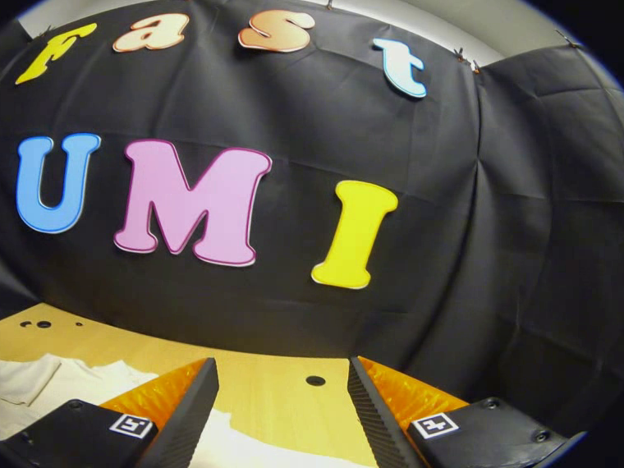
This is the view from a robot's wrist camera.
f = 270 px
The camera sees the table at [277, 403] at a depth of 48.0 cm.
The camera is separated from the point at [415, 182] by 72.7 cm.
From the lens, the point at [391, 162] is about 70.0 cm away.
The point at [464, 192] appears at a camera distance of 77.7 cm.
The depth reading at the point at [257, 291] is 65.9 cm.
